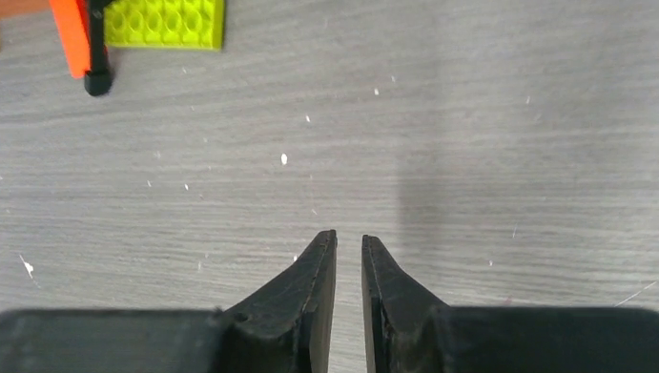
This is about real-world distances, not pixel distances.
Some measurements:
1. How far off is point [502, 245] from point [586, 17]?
About 11.6 cm.
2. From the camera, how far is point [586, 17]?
About 18.6 cm.
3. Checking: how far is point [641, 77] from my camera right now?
About 17.8 cm.
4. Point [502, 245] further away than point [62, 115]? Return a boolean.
False
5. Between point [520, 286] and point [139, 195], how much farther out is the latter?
About 10.6 cm.
